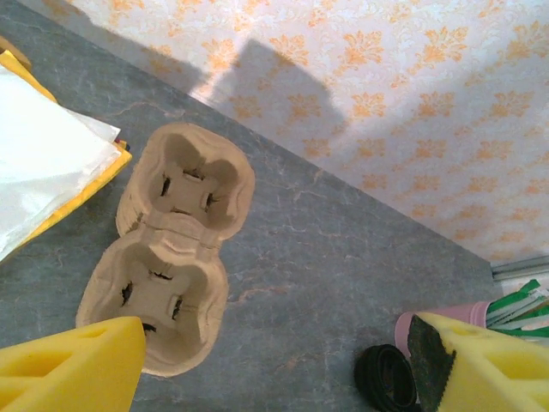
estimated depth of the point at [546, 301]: 48.3 centimetres
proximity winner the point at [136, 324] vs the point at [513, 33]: the point at [136, 324]
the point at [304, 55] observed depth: 44.8 centimetres
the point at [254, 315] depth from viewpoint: 46.0 centimetres
